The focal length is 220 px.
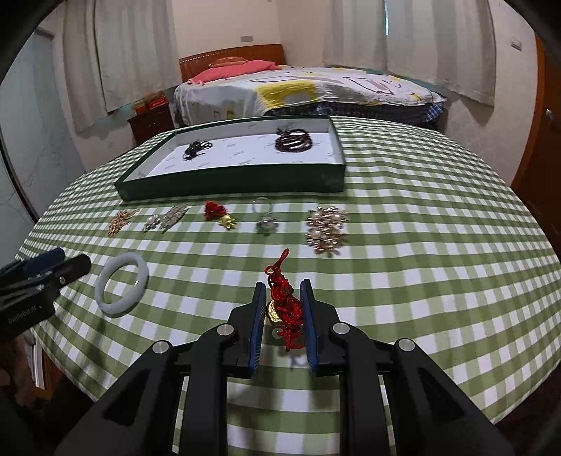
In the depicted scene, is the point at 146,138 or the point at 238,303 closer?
the point at 238,303

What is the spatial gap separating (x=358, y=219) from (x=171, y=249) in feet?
0.606

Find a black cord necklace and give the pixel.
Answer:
[196, 149]

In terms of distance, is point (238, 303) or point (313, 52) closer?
point (238, 303)

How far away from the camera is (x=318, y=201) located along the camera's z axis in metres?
0.224

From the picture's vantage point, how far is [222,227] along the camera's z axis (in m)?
0.207

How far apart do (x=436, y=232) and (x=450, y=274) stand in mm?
52

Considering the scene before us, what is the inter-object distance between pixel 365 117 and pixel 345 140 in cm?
61.7

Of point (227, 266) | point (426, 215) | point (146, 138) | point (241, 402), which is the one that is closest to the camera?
point (241, 402)

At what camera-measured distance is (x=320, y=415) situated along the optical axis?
8.9 centimetres

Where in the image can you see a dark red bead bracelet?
[293, 140]

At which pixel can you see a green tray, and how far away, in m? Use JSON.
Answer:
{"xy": [231, 181], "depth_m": 0.234}

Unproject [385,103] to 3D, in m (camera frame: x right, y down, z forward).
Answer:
(0.485, -0.620, 0.792)

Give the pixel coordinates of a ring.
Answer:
[267, 218]

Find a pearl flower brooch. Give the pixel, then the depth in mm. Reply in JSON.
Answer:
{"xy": [326, 225], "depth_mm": 187}

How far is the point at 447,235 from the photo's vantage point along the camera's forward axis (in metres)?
0.171

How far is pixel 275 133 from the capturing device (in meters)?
0.381

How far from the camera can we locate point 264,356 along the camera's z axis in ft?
0.391

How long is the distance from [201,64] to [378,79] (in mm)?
2019

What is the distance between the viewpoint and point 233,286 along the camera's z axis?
159 mm

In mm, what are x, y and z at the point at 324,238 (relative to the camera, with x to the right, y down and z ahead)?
(35, 3, 178)

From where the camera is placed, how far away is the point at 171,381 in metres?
0.054
